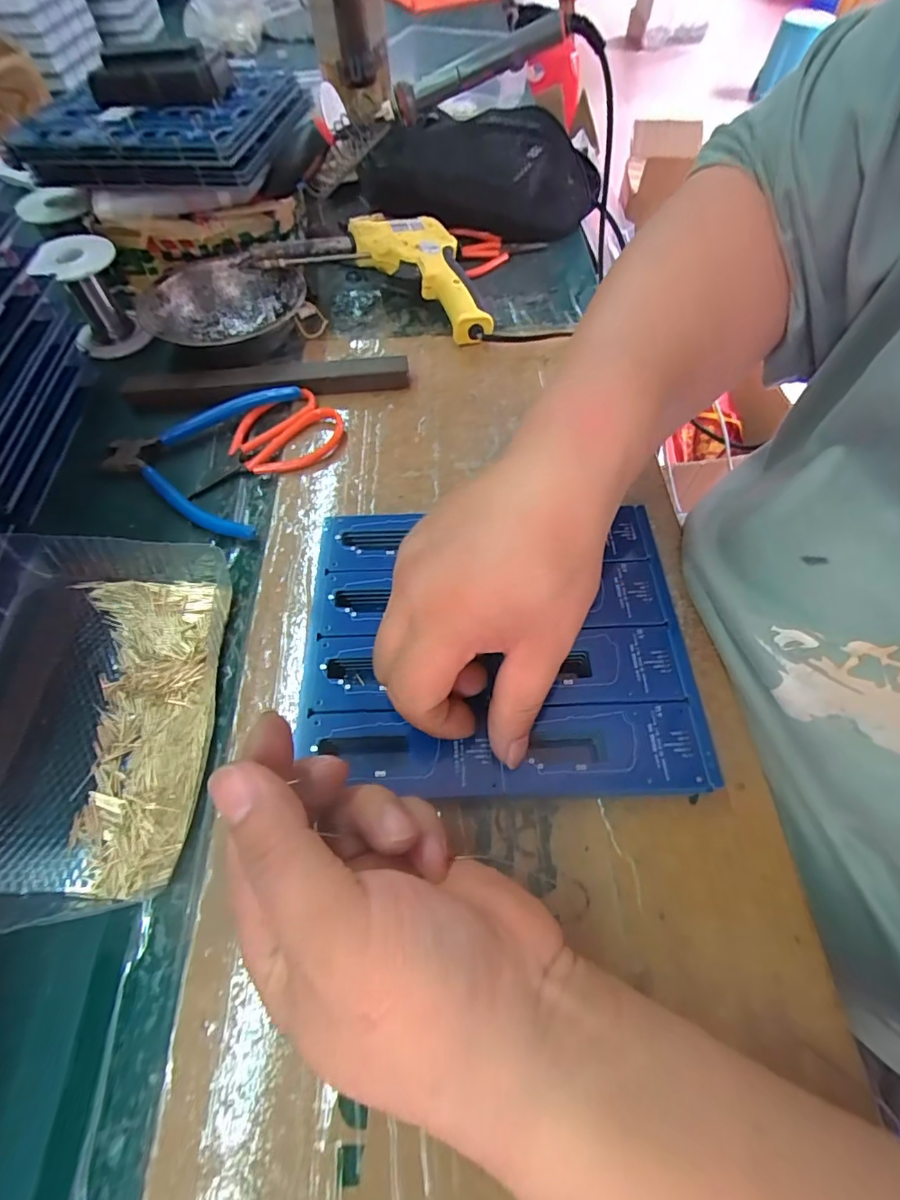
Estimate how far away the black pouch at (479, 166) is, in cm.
51.0
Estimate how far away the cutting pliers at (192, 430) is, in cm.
35.9
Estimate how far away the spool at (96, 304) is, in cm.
41.6
